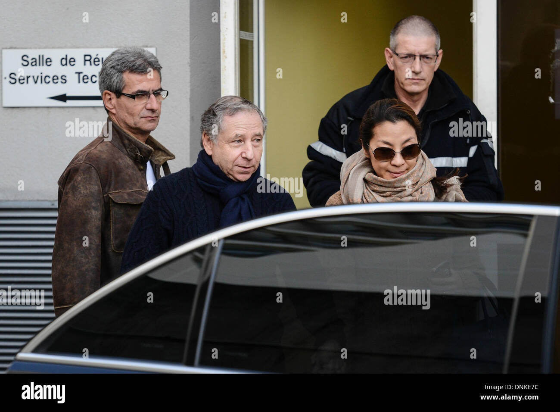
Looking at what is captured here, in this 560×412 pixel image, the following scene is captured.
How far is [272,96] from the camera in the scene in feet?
17.6

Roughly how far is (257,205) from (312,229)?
1.00 m

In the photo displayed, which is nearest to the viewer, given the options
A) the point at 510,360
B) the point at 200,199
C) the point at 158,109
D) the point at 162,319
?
the point at 510,360

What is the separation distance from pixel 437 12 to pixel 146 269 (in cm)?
398

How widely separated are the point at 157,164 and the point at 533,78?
3023 mm

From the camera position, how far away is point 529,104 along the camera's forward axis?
496cm

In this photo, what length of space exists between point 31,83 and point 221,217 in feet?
10.1

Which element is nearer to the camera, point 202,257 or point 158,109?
point 202,257

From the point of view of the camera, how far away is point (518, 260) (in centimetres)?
164

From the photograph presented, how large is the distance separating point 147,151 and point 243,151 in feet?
2.17

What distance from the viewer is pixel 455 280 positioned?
1720mm

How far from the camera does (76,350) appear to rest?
6.34 ft

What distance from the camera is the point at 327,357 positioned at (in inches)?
67.6

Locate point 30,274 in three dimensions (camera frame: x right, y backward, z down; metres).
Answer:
(-1.91, -5.17, 0.52)

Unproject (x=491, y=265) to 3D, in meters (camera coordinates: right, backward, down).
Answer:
(0.54, -1.72, 0.15)

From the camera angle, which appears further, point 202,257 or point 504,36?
point 504,36

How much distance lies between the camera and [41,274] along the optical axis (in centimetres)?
518

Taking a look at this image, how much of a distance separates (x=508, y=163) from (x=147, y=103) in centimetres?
293

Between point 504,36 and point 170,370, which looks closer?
point 170,370

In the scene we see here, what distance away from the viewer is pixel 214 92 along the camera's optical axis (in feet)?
16.8

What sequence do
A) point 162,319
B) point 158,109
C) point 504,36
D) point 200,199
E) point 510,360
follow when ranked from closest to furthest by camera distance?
point 510,360 < point 162,319 < point 200,199 < point 158,109 < point 504,36

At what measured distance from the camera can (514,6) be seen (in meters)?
4.88

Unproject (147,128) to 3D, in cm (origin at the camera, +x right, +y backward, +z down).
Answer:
(-64, -327, -38)
